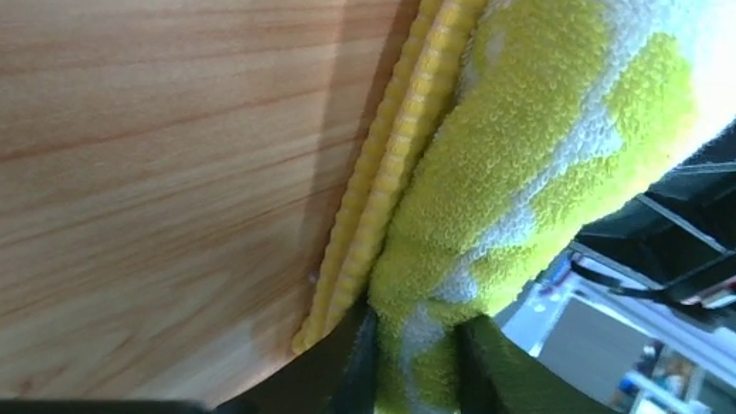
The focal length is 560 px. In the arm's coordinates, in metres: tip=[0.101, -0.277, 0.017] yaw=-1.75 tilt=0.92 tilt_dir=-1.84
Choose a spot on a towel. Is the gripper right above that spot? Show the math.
Towel: at (634, 26)
Going straight down, the gripper lands at: (367, 272)
Error right in the image ≈ 0.026 m
Error up in the image ≈ 0.081 m
Image right, in the arm's axes = (cos(yaw), sin(yaw)) = (cos(-1.75), sin(-1.75)) = (-0.178, -0.984)
Image up, in the arm's axes = (-sin(yaw), cos(yaw)) = (0.984, -0.178)
Move = error right × image right + error up × image up = 0.026 × (-0.178, -0.984) + 0.081 × (0.984, -0.178) = (0.075, -0.040) m
Target = tip + move = (0.101, -0.277) + (0.075, -0.040) = (0.176, -0.317) m
Length of the move = √(0.075² + (-0.040)²) = 0.085 m
Lined up (within 0.02 m)? 0.085 ≥ 0.02, so no
